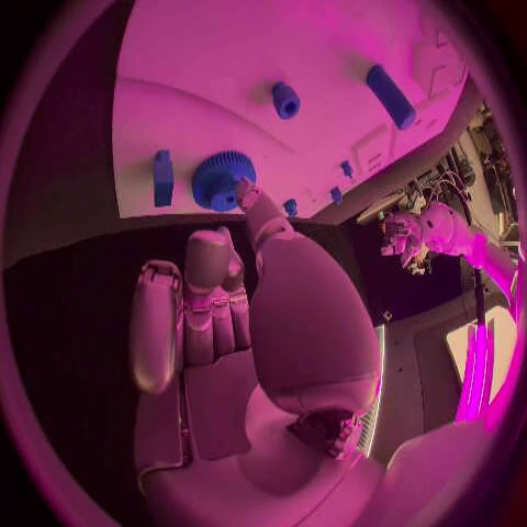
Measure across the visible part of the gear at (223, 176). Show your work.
Real size ~ 5.1 cm
Endpoints: (202, 206), (241, 153)
Size in pixels = sqrt((241 - 202)**2 + (206 - 153)**2) = 66 px
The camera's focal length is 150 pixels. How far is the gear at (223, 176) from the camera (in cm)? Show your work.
Depth = focal length * real size / size in pixels = 150 * 5.1 / 66 = 11.6 cm
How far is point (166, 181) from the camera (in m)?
0.073
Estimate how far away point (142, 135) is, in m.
0.060
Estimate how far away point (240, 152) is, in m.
0.110
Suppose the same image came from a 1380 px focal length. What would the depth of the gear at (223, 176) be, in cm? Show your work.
Depth = focal length * real size / size in pixels = 1380 * 5.1 / 66 = 106.6 cm
